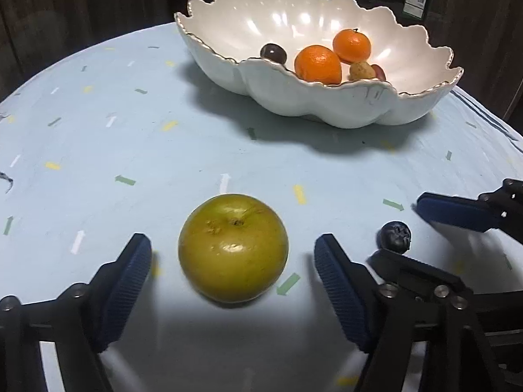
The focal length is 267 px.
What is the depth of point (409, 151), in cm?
18.6
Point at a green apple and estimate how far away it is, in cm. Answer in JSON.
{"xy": [232, 247], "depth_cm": 9.4}
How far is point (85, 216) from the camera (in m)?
0.145
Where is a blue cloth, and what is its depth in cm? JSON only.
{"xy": [157, 149], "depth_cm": 18.5}
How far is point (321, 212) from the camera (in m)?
0.151
